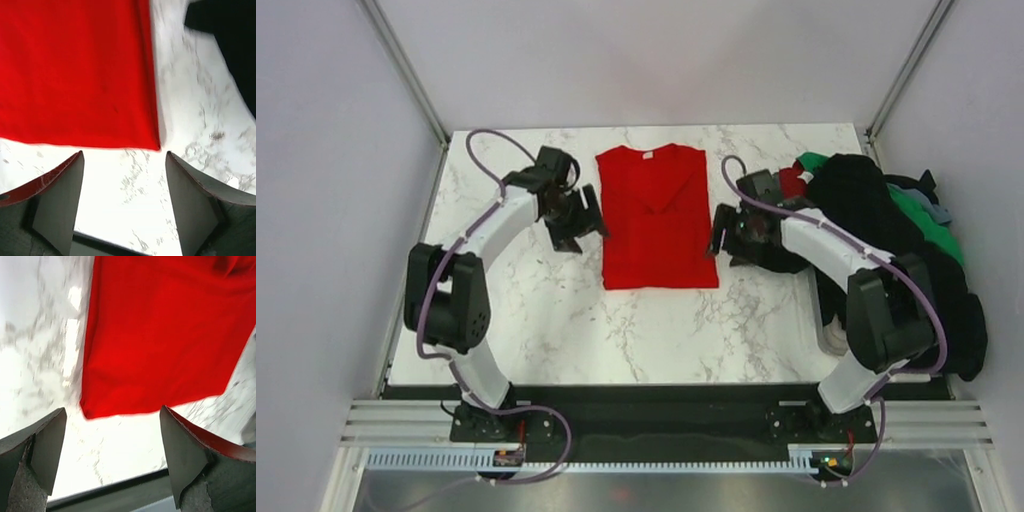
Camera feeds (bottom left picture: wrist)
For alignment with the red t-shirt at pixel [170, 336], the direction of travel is right.
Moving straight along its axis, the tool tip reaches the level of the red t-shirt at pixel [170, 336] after 5.0 inches.
